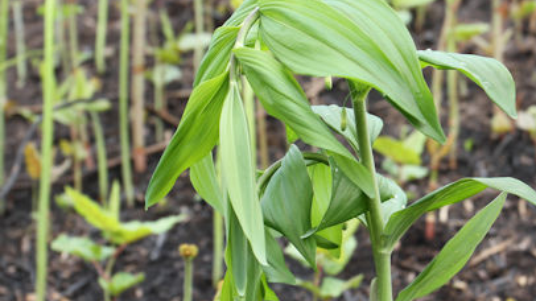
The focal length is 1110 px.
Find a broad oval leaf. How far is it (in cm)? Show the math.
Pixel: (339, 53)
Edge pixels: (260, 1), (444, 135)
Span in the image = √((444 − 260)² + (135 − 1)²) = 228 px
True span ≈ 12.6 cm
Depth = focal length × true span ÷ span in the image = 1110 × 12.6 ÷ 228 = 61.3 cm
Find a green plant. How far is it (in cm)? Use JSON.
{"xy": [326, 264], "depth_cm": 100.3}
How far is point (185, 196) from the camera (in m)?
1.388
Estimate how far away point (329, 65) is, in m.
0.613
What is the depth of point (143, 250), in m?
1.294
